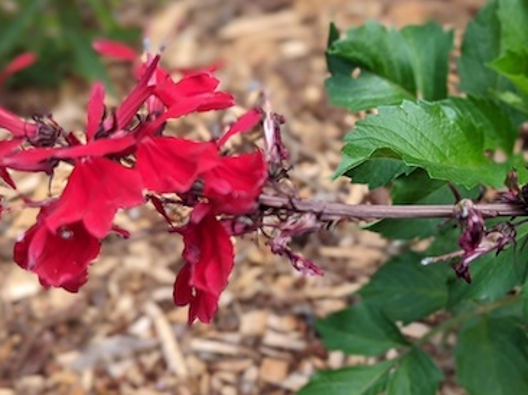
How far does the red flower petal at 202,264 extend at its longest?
0.032 m
